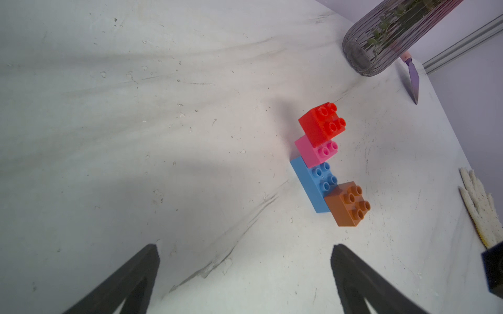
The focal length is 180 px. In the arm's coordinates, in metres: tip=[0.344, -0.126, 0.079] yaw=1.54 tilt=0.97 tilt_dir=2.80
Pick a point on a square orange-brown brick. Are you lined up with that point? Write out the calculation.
Square orange-brown brick: at (348, 206)
Where the gripper would land, going straight down: (217, 249)
Error right in the picture ~ 0.119 m
Error up in the picture ~ 0.036 m
Picture right, in the arm's axes = (cos(yaw), sin(yaw)) = (cos(1.54), sin(1.54)) = (0.031, 1.000)
Picture up, in the arm's axes = (-sin(yaw), cos(yaw)) = (-1.000, 0.031)
Move = error right * picture right + error up * picture up = 0.119 * (0.031, 1.000) + 0.036 * (-1.000, 0.031) = (-0.032, 0.120) m
Goal = tip + move = (0.344, -0.126) + (-0.032, 0.120) = (0.312, -0.006) m
Distance to move = sqrt((-0.032)**2 + 0.120**2) = 0.124 m
Lined up (within 0.02 m)? 0.124 >= 0.02, so no
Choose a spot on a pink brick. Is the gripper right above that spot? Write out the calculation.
Pink brick: at (315, 156)
Where the gripper would land, going straight down: (217, 249)
Error right in the picture ~ 0.085 m
Error up in the picture ~ 0.080 m
Picture right, in the arm's axes = (cos(yaw), sin(yaw)) = (cos(1.54), sin(1.54)) = (0.031, 1.000)
Picture up, in the arm's axes = (-sin(yaw), cos(yaw)) = (-1.000, 0.031)
Move = error right * picture right + error up * picture up = 0.085 * (0.031, 1.000) + 0.080 * (-1.000, 0.031) = (-0.077, 0.087) m
Goal = tip + move = (0.344, -0.126) + (-0.077, 0.087) = (0.267, -0.039) m
Distance to move = sqrt((-0.077)**2 + 0.087**2) = 0.116 m
Lined up (within 0.02 m)? 0.116 >= 0.02, so no
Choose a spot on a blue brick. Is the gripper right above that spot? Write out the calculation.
Blue brick: at (318, 181)
Where the gripper would land, going straight down: (217, 249)
Error right in the picture ~ 0.103 m
Error up in the picture ~ 0.062 m
Picture right, in the arm's axes = (cos(yaw), sin(yaw)) = (cos(1.54), sin(1.54)) = (0.031, 1.000)
Picture up, in the arm's axes = (-sin(yaw), cos(yaw)) = (-1.000, 0.031)
Move = error right * picture right + error up * picture up = 0.103 * (0.031, 1.000) + 0.062 * (-1.000, 0.031) = (-0.059, 0.105) m
Goal = tip + move = (0.344, -0.126) + (-0.059, 0.105) = (0.285, -0.021) m
Distance to move = sqrt((-0.059)**2 + 0.105**2) = 0.120 m
Lined up (within 0.02 m)? 0.120 >= 0.02, so no
